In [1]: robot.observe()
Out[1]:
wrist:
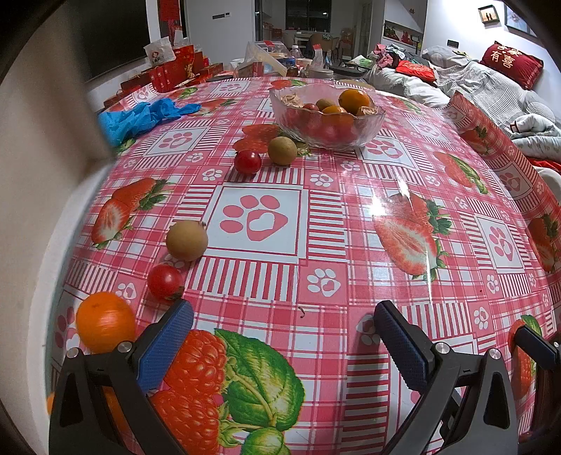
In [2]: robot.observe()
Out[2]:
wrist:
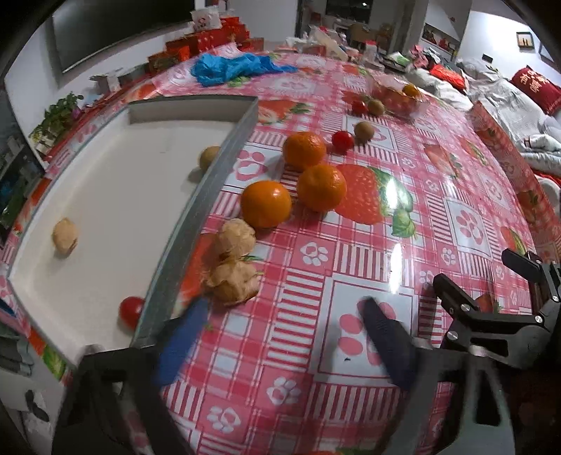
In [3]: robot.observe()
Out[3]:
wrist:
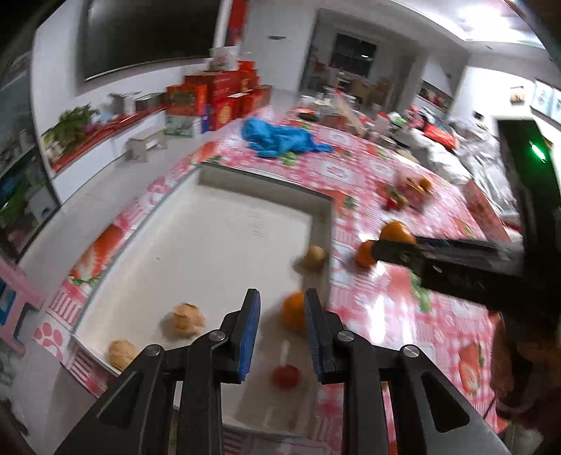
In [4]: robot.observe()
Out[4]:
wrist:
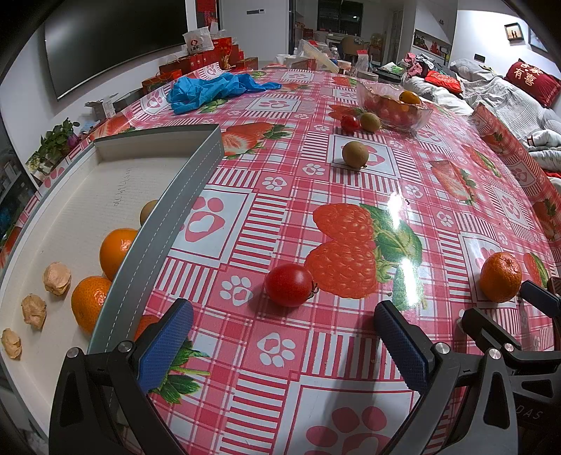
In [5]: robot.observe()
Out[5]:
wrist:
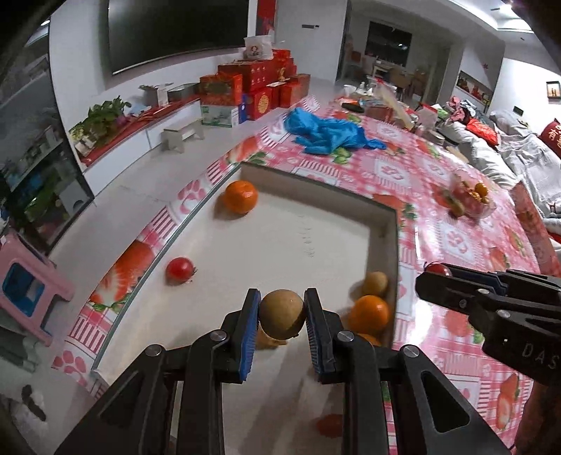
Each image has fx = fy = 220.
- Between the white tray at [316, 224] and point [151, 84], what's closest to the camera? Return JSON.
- {"estimate": "white tray at [316, 224]"}
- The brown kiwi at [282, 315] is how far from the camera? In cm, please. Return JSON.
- {"estimate_cm": 10.0}
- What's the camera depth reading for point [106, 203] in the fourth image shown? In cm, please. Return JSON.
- {"estimate_cm": 15.9}
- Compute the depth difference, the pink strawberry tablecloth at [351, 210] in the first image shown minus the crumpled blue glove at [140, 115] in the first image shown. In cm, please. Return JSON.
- {"estimate_cm": -8.9}
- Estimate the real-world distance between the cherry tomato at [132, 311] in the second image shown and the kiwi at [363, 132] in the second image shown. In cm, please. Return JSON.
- {"estimate_cm": 26.9}
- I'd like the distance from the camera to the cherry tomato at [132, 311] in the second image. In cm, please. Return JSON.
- {"estimate_cm": 9.9}
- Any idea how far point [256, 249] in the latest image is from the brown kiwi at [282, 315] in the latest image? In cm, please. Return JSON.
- {"estimate_cm": 12.7}
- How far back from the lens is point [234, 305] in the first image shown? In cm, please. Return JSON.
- {"estimate_cm": 11.4}
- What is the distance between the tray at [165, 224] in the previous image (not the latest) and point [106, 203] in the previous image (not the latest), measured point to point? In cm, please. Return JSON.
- {"estimate_cm": 10.9}
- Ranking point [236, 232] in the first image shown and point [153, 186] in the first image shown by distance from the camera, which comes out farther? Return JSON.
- {"estimate": "point [153, 186] in the first image shown"}
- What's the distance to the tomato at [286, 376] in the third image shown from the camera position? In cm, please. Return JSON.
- {"estimate_cm": 14.6}
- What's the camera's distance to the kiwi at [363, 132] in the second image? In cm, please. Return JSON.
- {"estimate_cm": 21.3}
